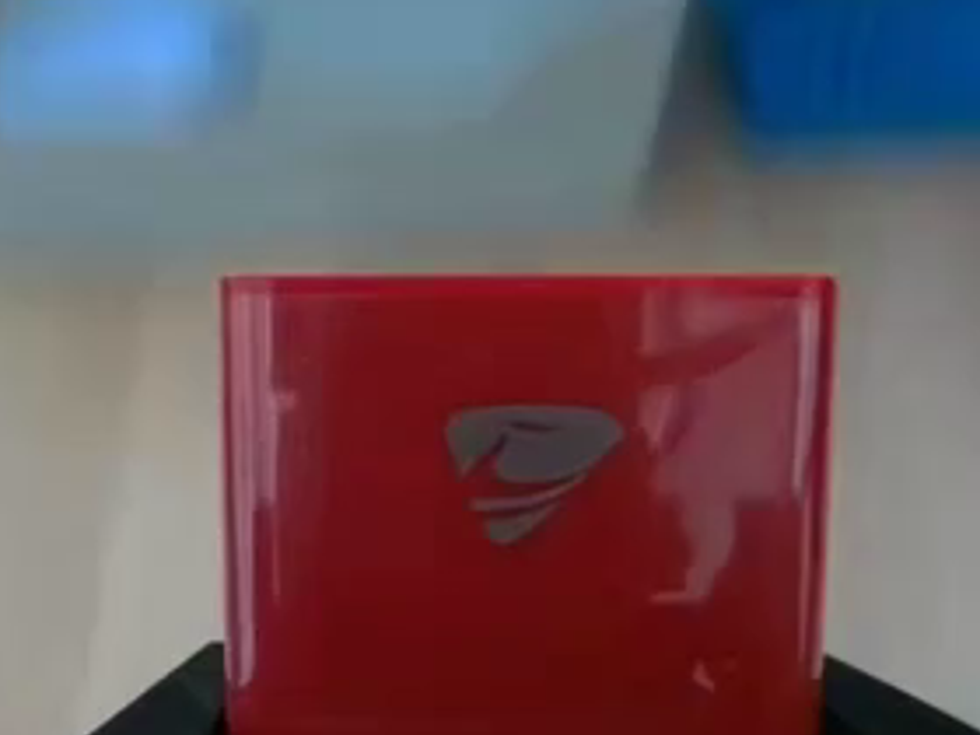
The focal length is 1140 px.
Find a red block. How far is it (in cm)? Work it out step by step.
Pixel: (526, 596)
Edge pixels: (229, 635), (820, 635)
Apparent span = 820 - 229 = 591 px
Real span ~ 4.3 cm
Distance from the camera = focal length * real span / apparent span = 1140 * 4.3 / 591 = 8.3 cm
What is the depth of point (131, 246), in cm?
26.9
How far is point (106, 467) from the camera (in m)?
0.249
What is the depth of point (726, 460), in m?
0.081
